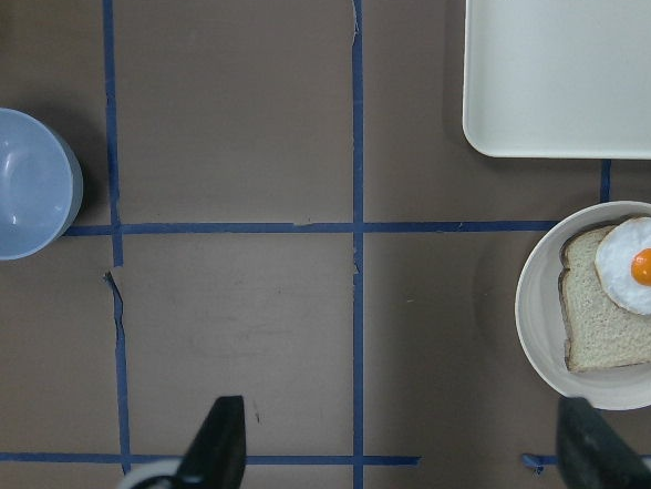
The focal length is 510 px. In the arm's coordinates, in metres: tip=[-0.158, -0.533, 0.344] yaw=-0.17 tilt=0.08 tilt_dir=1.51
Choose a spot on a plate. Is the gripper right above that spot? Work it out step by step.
Plate: at (633, 386)
Going straight down, the gripper lands at: (376, 272)
Error right in the image ≈ 0.247 m
Error up in the image ≈ -0.113 m
Image right, in the arm's axes = (cos(yaw), sin(yaw)) = (cos(-0.17), sin(-0.17)) = (0.986, -0.169)
Image up, in the arm's axes = (-sin(yaw), cos(yaw)) = (0.169, 0.986)
Move = error right · image right + error up · image up = 0.247 · (0.986, -0.169) + (-0.113) · (0.169, 0.986) = (0.224, -0.153) m
New position = tip + move = (-0.158, -0.533) + (0.224, -0.153) = (0.066, -0.686) m
Length of the move = √(0.224² + (-0.153)²) = 0.271 m
Lined up (within 0.02 m)? 0.271 ≥ 0.02, so no
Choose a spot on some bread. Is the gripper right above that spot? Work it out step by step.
Bread: at (609, 336)
Going straight down, the gripper lands at: (376, 272)
Error right in the image ≈ 0.220 m
Error up in the image ≈ -0.062 m
Image right, in the arm's axes = (cos(yaw), sin(yaw)) = (cos(-0.17), sin(-0.17)) = (0.986, -0.169)
Image up, in the arm's axes = (-sin(yaw), cos(yaw)) = (0.169, 0.986)
Move = error right · image right + error up · image up = 0.220 · (0.986, -0.169) + (-0.062) · (0.169, 0.986) = (0.206, -0.098) m
New position = tip + move = (-0.158, -0.533) + (0.206, -0.098) = (0.048, -0.631) m
Length of the move = √(0.206² + (-0.098)²) = 0.228 m
Lined up (within 0.02 m)? 0.228 ≥ 0.02, so no
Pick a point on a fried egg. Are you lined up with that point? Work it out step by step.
Fried egg: at (646, 258)
Going straight down, the gripper lands at: (376, 272)
Error right in the image ≈ 0.247 m
Error up in the image ≈ 0.013 m
Image right, in the arm's axes = (cos(yaw), sin(yaw)) = (cos(-0.17), sin(-0.17)) = (0.986, -0.169)
Image up, in the arm's axes = (-sin(yaw), cos(yaw)) = (0.169, 0.986)
Move = error right · image right + error up · image up = 0.247 · (0.986, -0.169) + 0.013 · (0.169, 0.986) = (0.246, -0.029) m
New position = tip + move = (-0.158, -0.533) + (0.246, -0.029) = (0.088, -0.562) m
Length of the move = √(0.246² + (-0.029)²) = 0.248 m
Lined up (within 0.02 m)? 0.248 ≥ 0.02, so no
